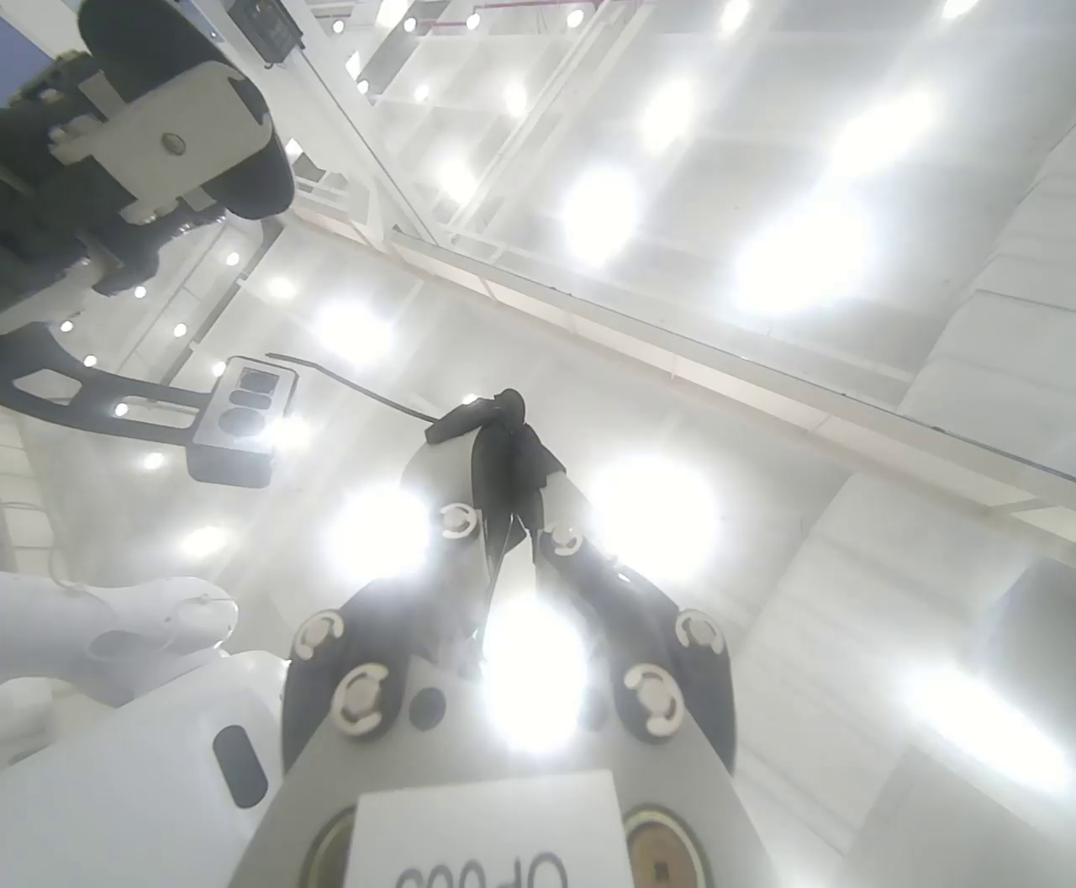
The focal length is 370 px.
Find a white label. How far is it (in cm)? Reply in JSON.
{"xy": [535, 831], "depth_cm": 5.0}
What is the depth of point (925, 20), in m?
2.627
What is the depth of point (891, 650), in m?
1.707
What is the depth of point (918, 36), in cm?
262.2
